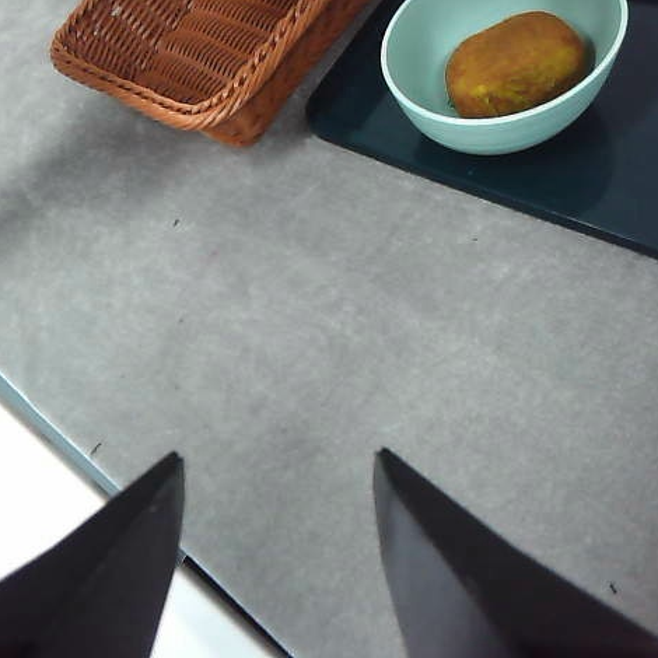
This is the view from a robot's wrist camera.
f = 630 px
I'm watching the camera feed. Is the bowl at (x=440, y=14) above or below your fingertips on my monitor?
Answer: above
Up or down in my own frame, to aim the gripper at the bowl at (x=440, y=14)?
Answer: up
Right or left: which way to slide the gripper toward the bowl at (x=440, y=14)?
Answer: right
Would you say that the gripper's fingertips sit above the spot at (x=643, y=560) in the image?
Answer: yes
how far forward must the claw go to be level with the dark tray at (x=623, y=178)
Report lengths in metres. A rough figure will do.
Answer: 0.22m
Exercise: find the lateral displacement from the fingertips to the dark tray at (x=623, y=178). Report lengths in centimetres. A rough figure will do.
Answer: right by 18cm
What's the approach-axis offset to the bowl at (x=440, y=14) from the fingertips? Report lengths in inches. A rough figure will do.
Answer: 12in
